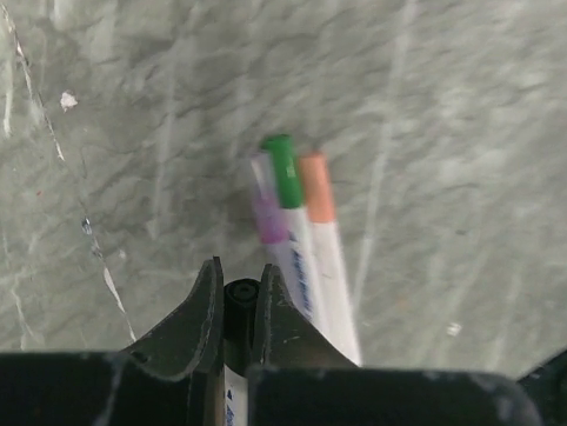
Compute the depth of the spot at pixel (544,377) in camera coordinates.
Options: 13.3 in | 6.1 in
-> 13.3 in
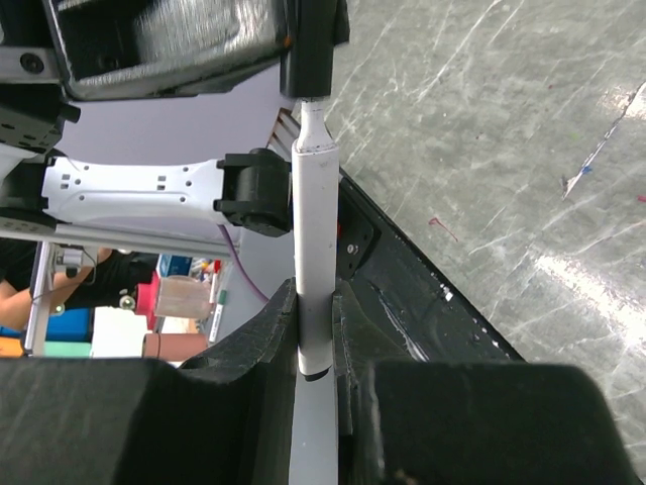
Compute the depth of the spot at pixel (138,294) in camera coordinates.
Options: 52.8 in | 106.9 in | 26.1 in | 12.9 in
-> 52.8 in
